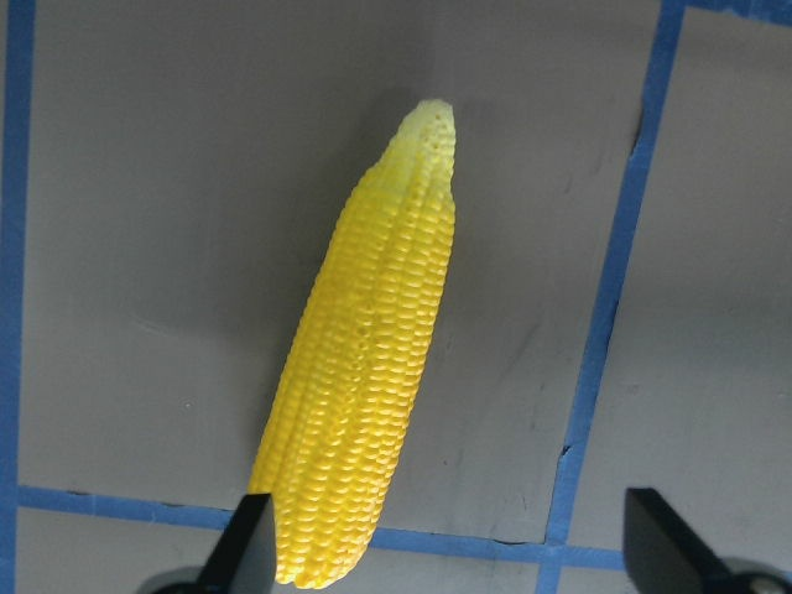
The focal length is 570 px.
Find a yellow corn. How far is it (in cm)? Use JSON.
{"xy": [337, 426], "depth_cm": 19.6}
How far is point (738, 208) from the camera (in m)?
0.231
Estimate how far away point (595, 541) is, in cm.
25.6
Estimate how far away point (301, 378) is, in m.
0.200
